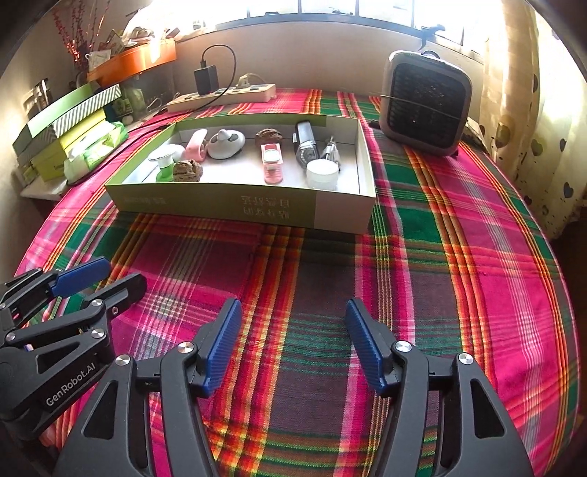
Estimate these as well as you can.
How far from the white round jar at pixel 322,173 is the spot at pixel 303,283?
around 9 cm
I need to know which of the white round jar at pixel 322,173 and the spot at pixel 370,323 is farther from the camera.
the white round jar at pixel 322,173
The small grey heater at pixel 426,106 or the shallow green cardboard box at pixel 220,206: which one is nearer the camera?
the shallow green cardboard box
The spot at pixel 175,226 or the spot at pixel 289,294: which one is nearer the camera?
the spot at pixel 289,294
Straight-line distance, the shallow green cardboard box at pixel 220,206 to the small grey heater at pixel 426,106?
around 26 cm
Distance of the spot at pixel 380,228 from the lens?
around 16 cm
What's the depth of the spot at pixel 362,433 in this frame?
around 8 cm
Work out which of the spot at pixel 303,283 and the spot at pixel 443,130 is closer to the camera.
the spot at pixel 303,283
